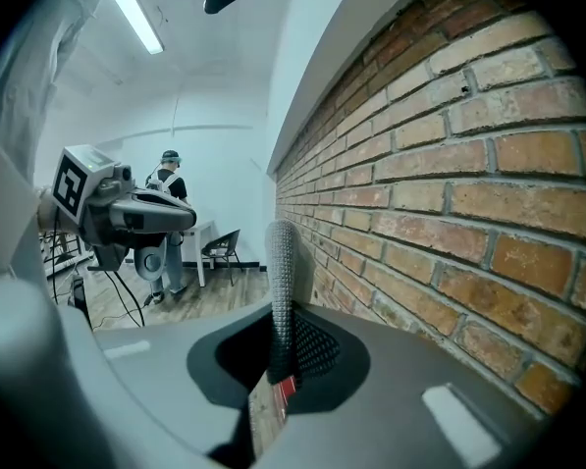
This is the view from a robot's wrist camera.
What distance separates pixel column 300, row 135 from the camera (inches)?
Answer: About 33.3in.
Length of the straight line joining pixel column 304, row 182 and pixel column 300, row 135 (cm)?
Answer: About 33.9cm.
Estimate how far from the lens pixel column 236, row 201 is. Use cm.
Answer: About 198.8cm.
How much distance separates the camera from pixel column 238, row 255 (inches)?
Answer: About 85.3in.
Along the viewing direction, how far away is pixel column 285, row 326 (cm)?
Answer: About 8.6cm.
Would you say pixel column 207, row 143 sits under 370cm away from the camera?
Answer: Yes.
